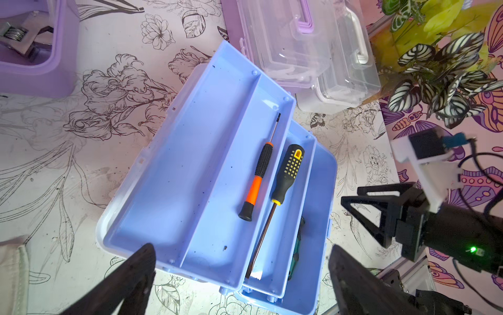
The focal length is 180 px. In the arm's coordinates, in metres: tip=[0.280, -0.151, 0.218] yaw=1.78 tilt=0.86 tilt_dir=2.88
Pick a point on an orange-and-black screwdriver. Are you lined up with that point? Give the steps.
Orange-and-black screwdriver: at (245, 214)
Going straight down, the gripper lands at: (198, 232)
Offset right in the picture ≈ 0.050 m
Offset up in the picture ≈ 0.015 m
Picture right, in the arm's axes = (cos(yaw), sin(yaw)) = (cos(1.78), sin(1.78)) = (-0.208, 0.978)
Picture up, in the arm's axes = (-sin(yaw), cos(yaw)) = (-0.978, -0.208)
Move = offset right * picture right + offset up * picture up = 0.050 * (-0.208, 0.978) + 0.015 * (-0.978, -0.208) = (-0.025, 0.046) m
Target = tip + move = (0.280, -0.151) + (-0.025, 0.046) = (0.255, -0.105) m
Distance to move = sqrt((-0.025)^2 + 0.046^2) = 0.052 m
Lined up (within 0.02 m)? 0.052 >= 0.02, so no
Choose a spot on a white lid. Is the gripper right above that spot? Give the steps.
White lid: at (285, 44)
Going straight down, the gripper lands at: (198, 232)
Offset right in the picture ≈ 0.132 m
Offset up in the picture ≈ 0.282 m
Picture right, in the arm's axes = (cos(yaw), sin(yaw)) = (cos(1.78), sin(1.78)) = (-0.208, 0.978)
Picture up, in the arm's axes = (-sin(yaw), cos(yaw)) = (-0.978, -0.208)
Move = offset right * picture right + offset up * picture up = 0.132 * (-0.208, 0.978) + 0.282 * (-0.978, -0.208) = (-0.303, 0.070) m
Target = tip + move = (0.280, -0.151) + (-0.303, 0.070) = (-0.023, -0.081) m
Distance to move = sqrt((-0.303)^2 + 0.070^2) = 0.311 m
Lined up (within 0.02 m)? 0.311 >= 0.02, so no
